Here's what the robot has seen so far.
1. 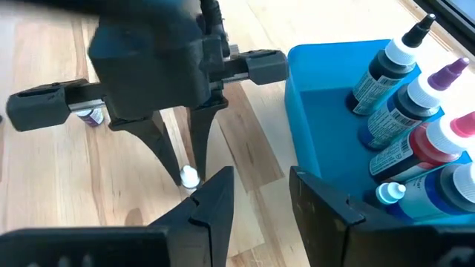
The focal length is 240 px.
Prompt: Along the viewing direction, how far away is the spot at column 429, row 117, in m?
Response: 0.201m

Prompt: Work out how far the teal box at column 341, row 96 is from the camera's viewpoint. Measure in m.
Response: 0.295m

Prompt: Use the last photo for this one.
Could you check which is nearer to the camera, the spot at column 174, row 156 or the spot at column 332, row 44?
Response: the spot at column 174, row 156

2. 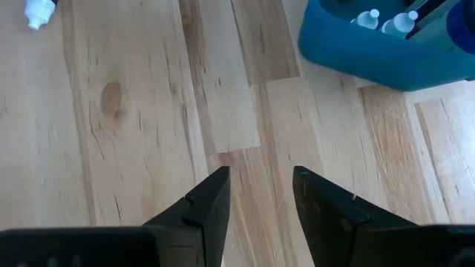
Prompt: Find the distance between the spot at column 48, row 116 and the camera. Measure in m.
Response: 0.187m

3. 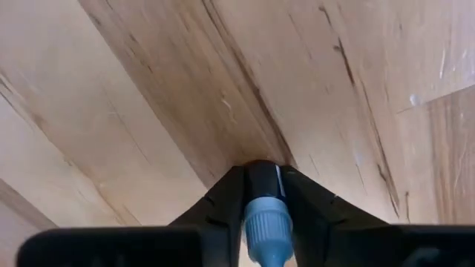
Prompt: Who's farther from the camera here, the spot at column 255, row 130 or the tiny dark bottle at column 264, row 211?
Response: the spot at column 255, row 130

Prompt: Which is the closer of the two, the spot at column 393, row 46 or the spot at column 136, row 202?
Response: the spot at column 393, row 46

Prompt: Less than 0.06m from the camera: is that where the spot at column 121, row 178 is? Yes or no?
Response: no

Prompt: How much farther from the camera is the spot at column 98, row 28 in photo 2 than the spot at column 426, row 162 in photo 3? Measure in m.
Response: 0.091m

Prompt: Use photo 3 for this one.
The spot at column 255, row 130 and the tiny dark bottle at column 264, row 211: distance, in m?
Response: 0.035m

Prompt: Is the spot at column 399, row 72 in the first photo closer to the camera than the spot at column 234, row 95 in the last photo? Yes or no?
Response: no

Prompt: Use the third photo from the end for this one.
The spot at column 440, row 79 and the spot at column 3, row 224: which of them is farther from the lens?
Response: the spot at column 3, row 224

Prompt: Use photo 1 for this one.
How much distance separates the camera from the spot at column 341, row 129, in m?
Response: 0.275m

